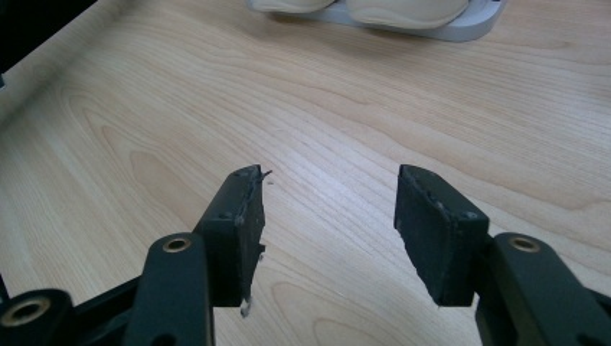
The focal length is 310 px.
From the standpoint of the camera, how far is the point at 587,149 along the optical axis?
0.525 feet

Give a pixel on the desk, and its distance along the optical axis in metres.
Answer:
[360, 108], 0.216 metres

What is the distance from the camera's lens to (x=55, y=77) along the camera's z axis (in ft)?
1.213

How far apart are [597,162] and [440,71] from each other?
101 millimetres

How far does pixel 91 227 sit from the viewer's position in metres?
0.231

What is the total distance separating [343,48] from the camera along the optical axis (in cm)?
25.2

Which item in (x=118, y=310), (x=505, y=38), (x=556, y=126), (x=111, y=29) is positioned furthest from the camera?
(x=111, y=29)

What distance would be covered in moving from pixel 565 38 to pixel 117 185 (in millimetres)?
331

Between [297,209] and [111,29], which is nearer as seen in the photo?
[297,209]

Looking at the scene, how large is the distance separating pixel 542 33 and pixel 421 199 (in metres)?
0.200

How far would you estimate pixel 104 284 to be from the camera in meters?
0.202

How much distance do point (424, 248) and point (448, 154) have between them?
0.114 m

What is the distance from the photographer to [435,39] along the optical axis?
0.229 meters

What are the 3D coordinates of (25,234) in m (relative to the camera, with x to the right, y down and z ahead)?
(-0.222, 0.049, 0.247)

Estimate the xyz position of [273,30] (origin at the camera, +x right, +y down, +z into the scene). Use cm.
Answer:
(-3.0, -13.3, 29.2)

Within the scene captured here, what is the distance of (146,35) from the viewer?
0.359m

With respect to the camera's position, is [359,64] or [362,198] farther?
[359,64]

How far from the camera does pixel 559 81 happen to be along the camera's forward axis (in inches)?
7.23
